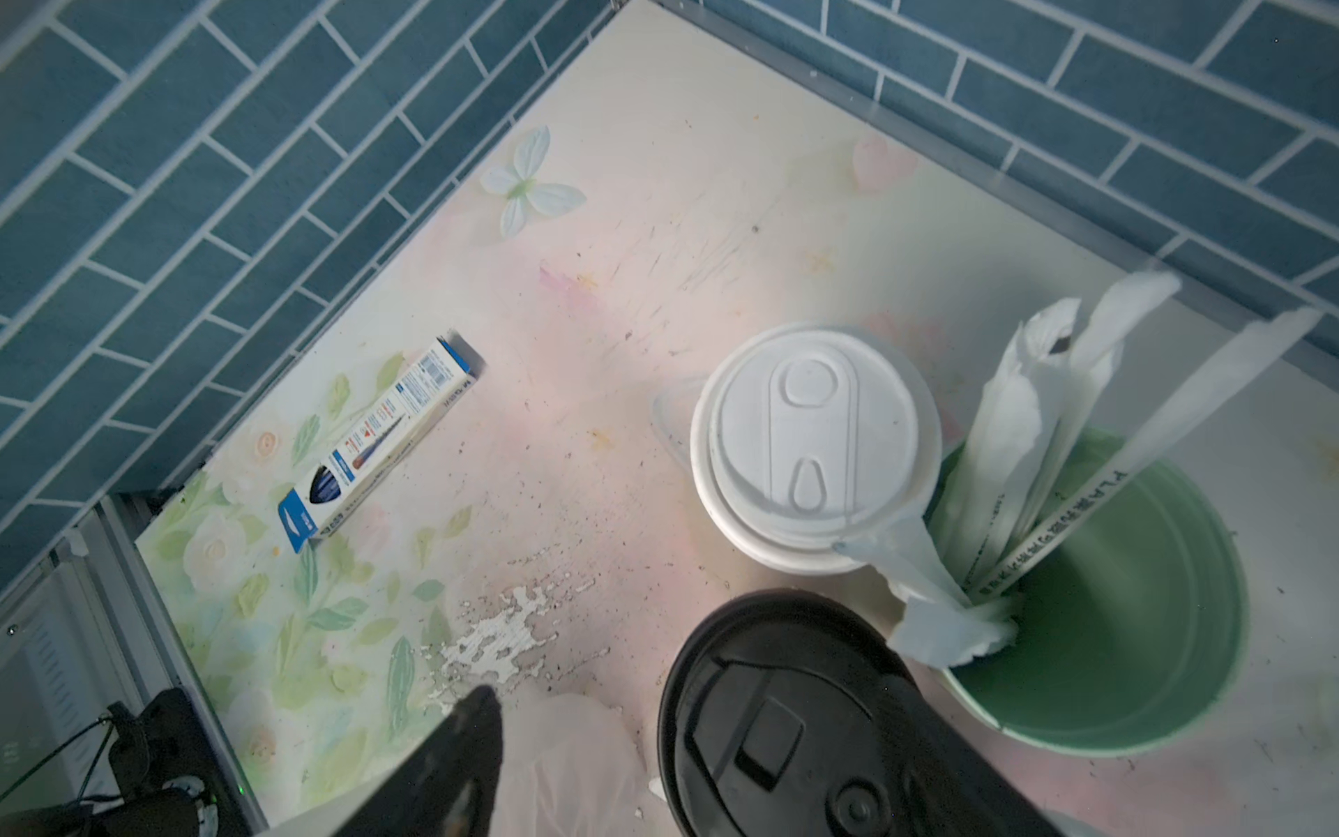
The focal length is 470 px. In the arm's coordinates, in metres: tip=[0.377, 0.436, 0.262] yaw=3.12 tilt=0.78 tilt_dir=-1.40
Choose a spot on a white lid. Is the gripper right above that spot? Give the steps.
White lid: at (816, 428)
Spot straight below the gripper: (712, 660)
Offset right in the picture: about 0.037 m
Offset up in the picture: about 0.071 m
Picture right, in the arm's axes = (cos(yaw), sin(yaw)) = (cos(3.12), sin(3.12)) = (-1.000, 0.022)
Picture up, in the arm's axes = (-sin(yaw), cos(yaw)) = (-0.022, -1.000)
Move = offset right * picture right + offset up * picture up = 0.037 * (-1.000, 0.022) + 0.071 * (-0.022, -1.000) = (-0.039, -0.070) m
Target = tip + move = (0.377, 0.436) + (-0.039, -0.070) = (0.338, 0.366) m
Length of the move = sqrt((-0.039)^2 + (-0.070)^2) = 0.080 m
Lined up (within 0.02 m)? 0.080 >= 0.02, so no
